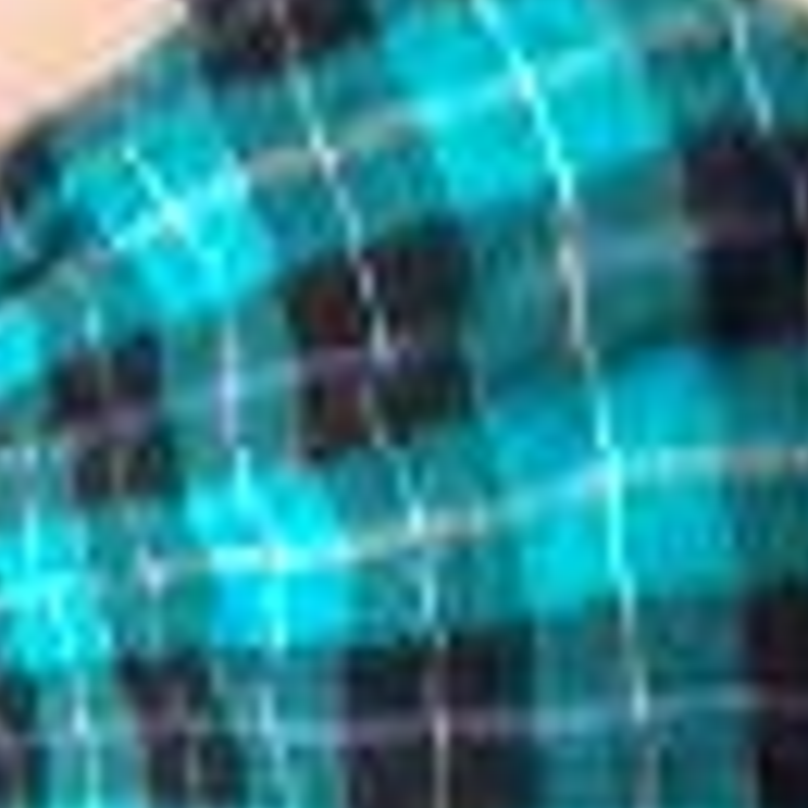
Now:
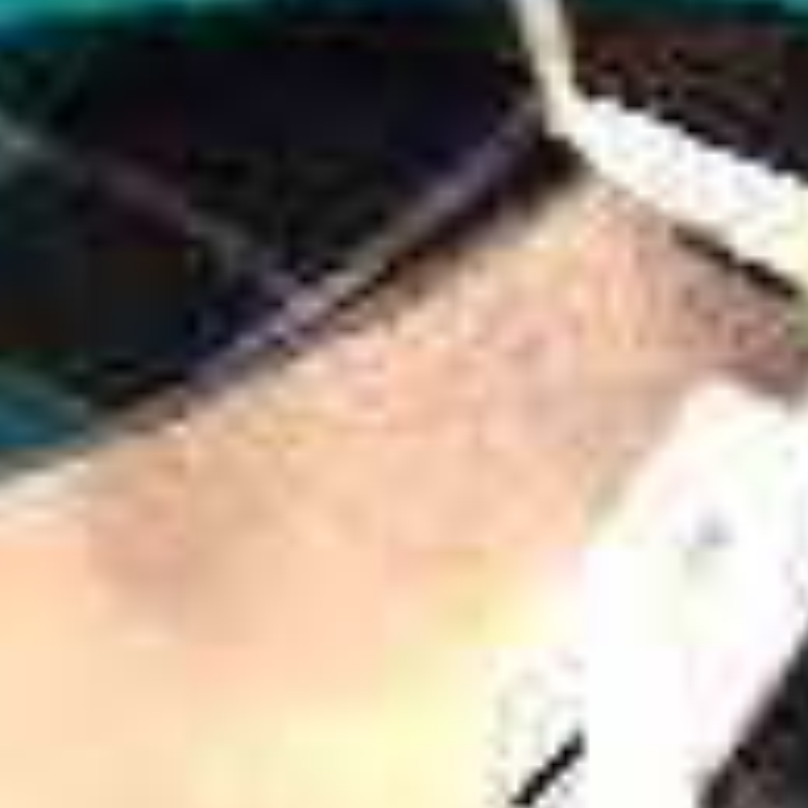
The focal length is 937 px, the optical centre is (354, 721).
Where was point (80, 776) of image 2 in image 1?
out of view
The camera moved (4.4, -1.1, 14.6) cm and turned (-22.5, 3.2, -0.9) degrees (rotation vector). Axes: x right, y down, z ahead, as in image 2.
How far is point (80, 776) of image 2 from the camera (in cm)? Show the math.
Same point in image 1: out of view, so can't triangulate
Estimated depth ≈ 13.0 cm
